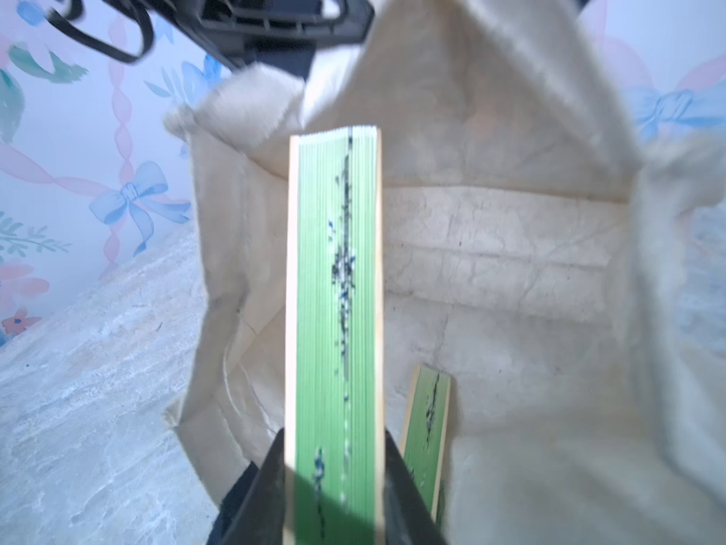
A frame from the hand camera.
Of the spot at (313, 75) and the spot at (478, 308), the one farther from the camera is the spot at (478, 308).
The direct distance between the spot at (310, 253) and the spot at (47, 255) works out to 68.1 cm.
Depth-wise, of the spot at (183, 314) and the spot at (47, 255), the nearer is the spot at (183, 314).
The distance from the camera to the spot at (310, 253) is 7.9 cm.
The distance from the camera to the spot at (300, 484) comes out to 7.2 cm.
